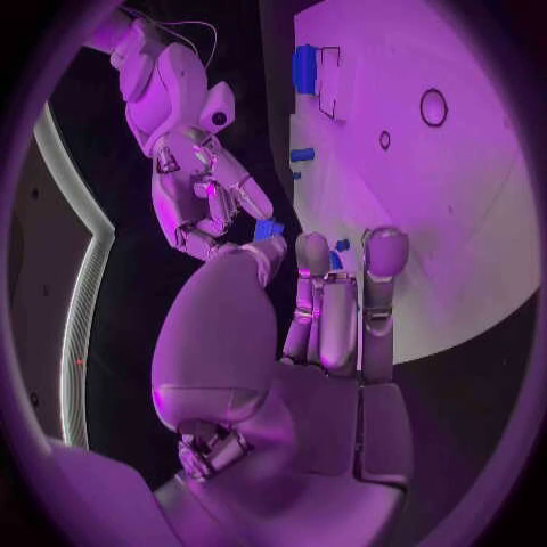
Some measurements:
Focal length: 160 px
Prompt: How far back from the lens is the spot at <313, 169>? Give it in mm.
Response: 244

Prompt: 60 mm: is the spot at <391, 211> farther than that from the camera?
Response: Yes

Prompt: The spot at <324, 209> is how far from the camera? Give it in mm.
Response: 249

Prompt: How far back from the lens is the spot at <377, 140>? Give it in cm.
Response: 10

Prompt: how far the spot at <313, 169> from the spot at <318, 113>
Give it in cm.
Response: 8

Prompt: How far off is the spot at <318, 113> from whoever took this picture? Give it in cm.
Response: 18

